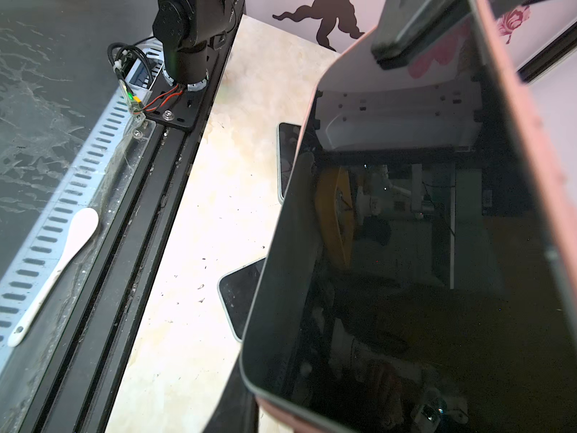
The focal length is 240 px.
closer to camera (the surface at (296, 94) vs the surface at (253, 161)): The surface at (253, 161)
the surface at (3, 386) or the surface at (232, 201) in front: The surface at (3, 386)
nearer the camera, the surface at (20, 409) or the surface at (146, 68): The surface at (20, 409)
